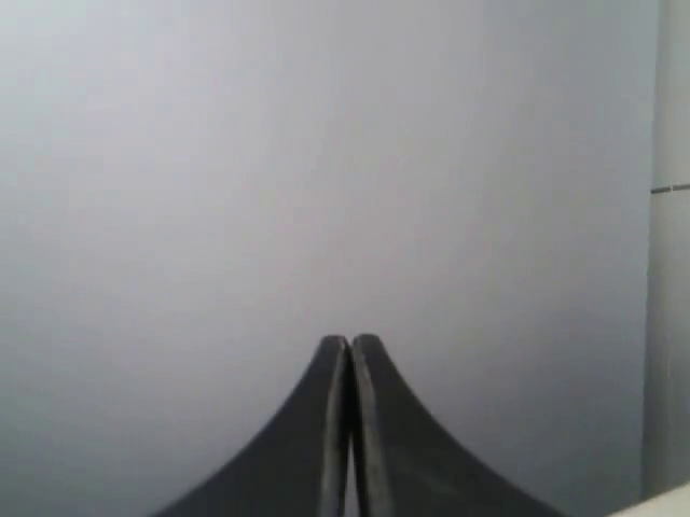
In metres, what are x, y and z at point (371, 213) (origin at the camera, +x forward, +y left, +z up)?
(0.858, -0.046, 0.034)

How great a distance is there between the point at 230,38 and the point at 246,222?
0.261 metres

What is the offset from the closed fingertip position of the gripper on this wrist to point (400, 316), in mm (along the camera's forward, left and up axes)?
(790, -97, -108)

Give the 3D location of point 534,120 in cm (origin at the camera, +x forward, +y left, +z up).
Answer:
(96.3, -34.5, 20.7)

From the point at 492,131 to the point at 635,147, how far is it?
38.3 cm

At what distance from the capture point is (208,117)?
0.753 meters

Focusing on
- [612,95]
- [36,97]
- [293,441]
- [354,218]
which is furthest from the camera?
[612,95]

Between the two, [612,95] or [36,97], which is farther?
[612,95]

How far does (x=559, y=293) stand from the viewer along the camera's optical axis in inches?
41.37

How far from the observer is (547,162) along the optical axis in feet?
3.248

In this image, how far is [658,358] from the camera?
122.9 centimetres

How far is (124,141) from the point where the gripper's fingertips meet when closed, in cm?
69.1

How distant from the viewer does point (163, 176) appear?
74.8 centimetres

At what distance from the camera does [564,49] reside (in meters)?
0.963

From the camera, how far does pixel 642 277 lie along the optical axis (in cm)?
115.8

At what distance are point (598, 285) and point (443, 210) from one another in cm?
42.5

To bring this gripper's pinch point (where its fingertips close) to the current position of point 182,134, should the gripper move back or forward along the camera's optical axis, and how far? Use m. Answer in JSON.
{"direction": "forward", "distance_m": 0.626}

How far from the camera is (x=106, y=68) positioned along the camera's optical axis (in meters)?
0.701

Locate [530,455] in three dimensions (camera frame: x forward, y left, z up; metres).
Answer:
(1.091, -0.383, -0.450)

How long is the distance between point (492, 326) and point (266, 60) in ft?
2.036

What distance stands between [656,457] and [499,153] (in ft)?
2.864

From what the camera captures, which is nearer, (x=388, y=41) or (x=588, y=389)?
(x=388, y=41)

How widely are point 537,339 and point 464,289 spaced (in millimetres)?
214

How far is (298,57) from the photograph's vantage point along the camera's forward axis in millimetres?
781

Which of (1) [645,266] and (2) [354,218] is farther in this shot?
(1) [645,266]

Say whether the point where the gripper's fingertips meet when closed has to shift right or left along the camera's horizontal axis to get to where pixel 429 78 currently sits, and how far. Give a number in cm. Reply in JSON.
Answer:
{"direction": "right", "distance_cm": 13.9}

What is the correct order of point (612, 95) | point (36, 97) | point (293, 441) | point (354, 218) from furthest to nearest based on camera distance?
point (612, 95) > point (354, 218) > point (36, 97) > point (293, 441)
